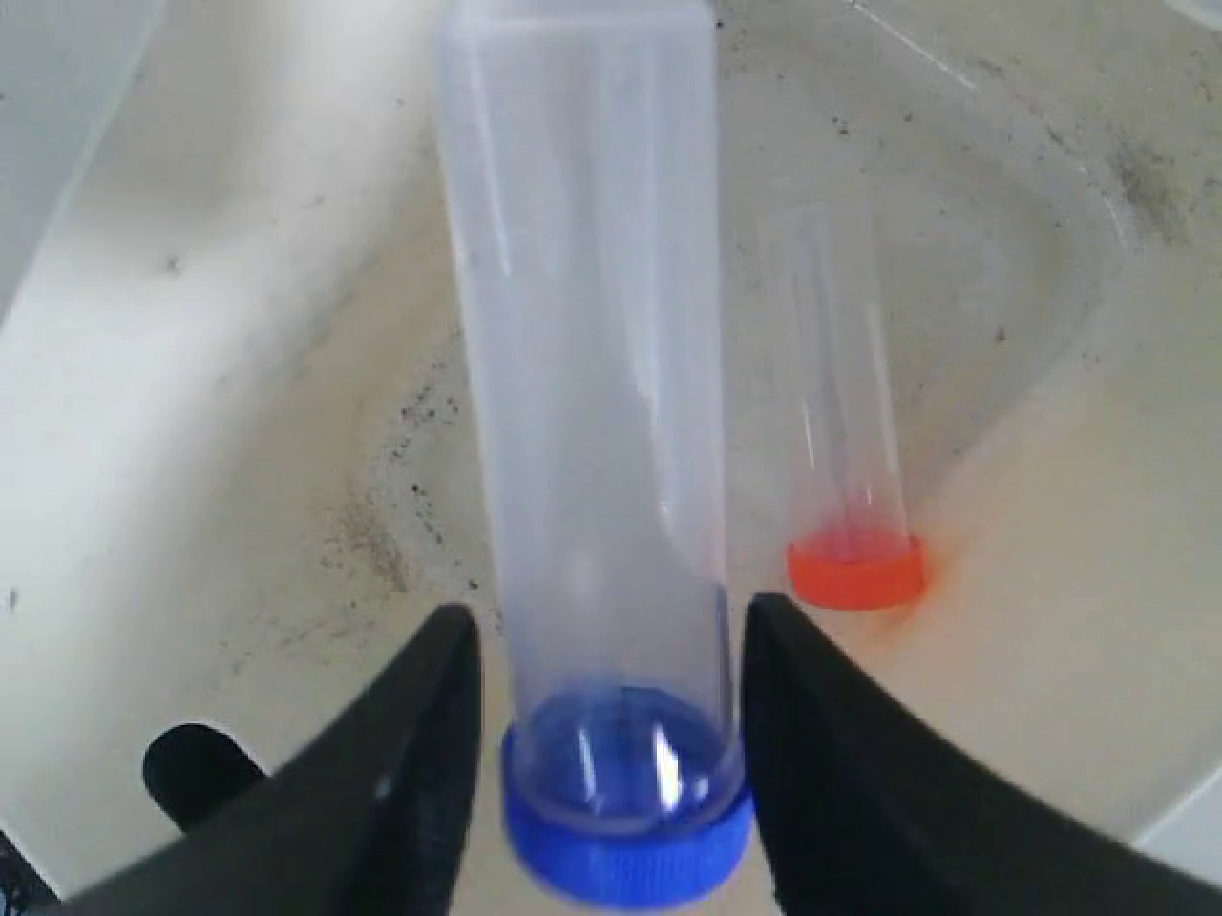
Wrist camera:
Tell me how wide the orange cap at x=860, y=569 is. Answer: 0.022m.
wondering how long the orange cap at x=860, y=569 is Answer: 0.038m.
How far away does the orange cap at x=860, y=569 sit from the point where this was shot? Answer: 0.259m.
